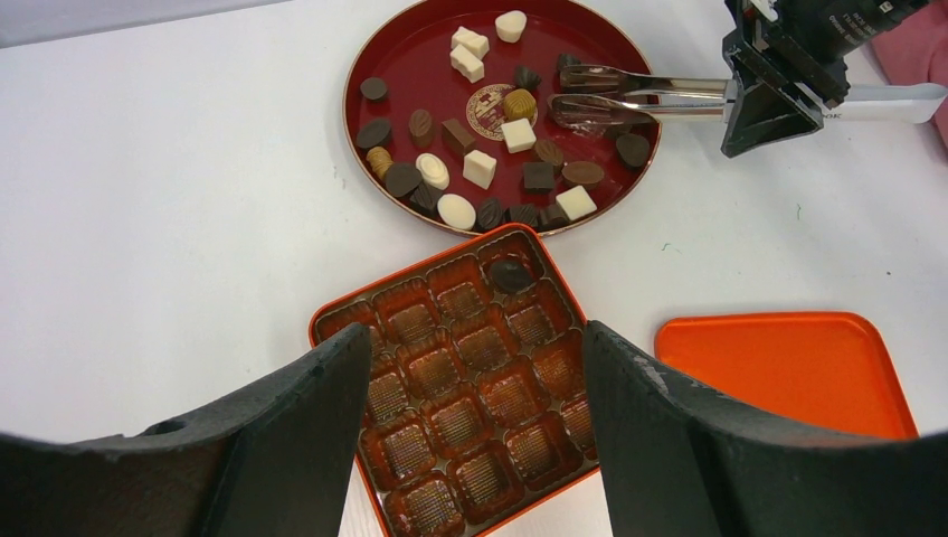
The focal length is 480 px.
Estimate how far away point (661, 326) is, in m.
0.400
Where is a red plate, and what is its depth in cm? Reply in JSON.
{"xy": [403, 56], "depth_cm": 49.9}
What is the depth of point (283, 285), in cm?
40.7
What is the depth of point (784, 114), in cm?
36.4
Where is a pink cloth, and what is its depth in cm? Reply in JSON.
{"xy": [910, 47], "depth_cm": 48.6}
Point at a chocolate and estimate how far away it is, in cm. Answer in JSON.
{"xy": [419, 122], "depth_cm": 45.3}
